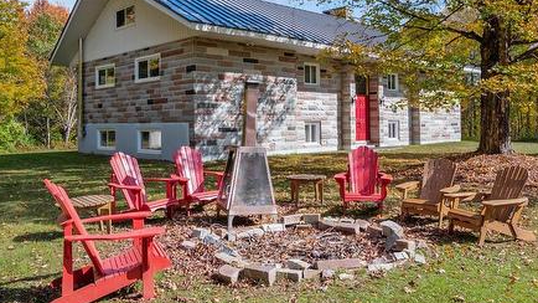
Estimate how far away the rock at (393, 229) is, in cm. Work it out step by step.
Edge pixels: (380, 226), (403, 229)
Physical span ≈ 26.3 cm
Apparent span = √((403 - 380)² + (229 - 226)²) = 23 px
Focal length ≈ 500 px
Distance = focal length × physical span / apparent span = 500 × 26.3 / 23 = 571.7 cm
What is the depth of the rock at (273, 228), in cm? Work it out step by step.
Edge pixels: (261, 228), (285, 227)
Physical span ≈ 28.4 cm
Apparent span = √((285 - 261)² + (228 - 227)²) = 24 px
Distance = focal length × physical span / apparent span = 500 × 28.4 / 24 = 591.7 cm
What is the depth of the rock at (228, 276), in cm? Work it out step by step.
Edge pixels: (215, 270), (239, 279)
Physical span ≈ 21.7 cm
Apparent span = √((239 - 215)² + (279 - 270)²) = 26 px
Distance = focal length × physical span / apparent span = 500 × 21.7 / 26 = 417.3 cm
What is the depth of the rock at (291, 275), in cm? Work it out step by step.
Edge pixels: (276, 273), (302, 276)
Physical span ≈ 22.1 cm
Apparent span = √((302 - 276)² + (276 - 273)²) = 26 px
Distance = focal length × physical span / apparent span = 500 × 22.1 / 26 = 425.0 cm
